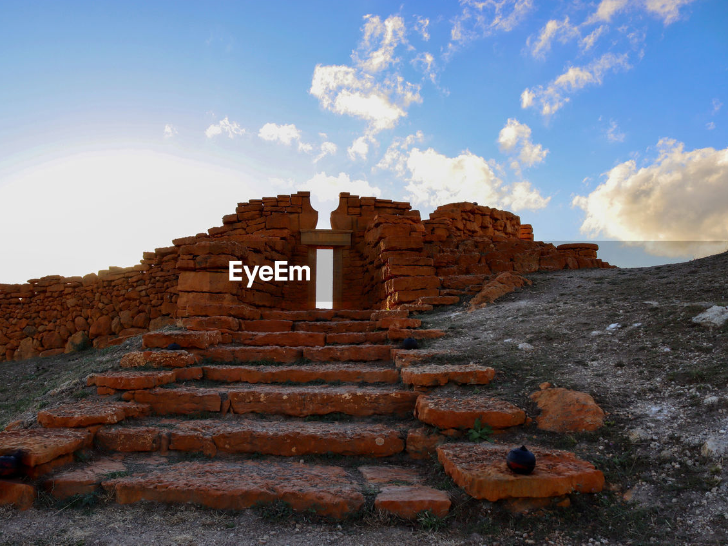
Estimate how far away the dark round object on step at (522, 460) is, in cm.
269.7
